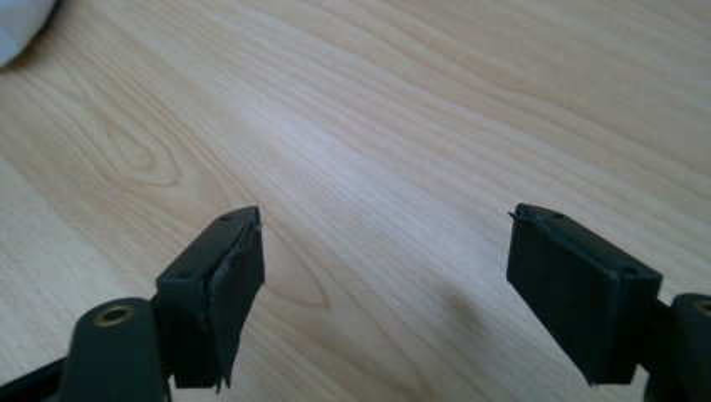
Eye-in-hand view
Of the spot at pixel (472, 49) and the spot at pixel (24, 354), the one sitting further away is the spot at pixel (472, 49).
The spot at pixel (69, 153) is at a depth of 153 mm.
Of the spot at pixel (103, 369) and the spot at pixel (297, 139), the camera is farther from the spot at pixel (297, 139).
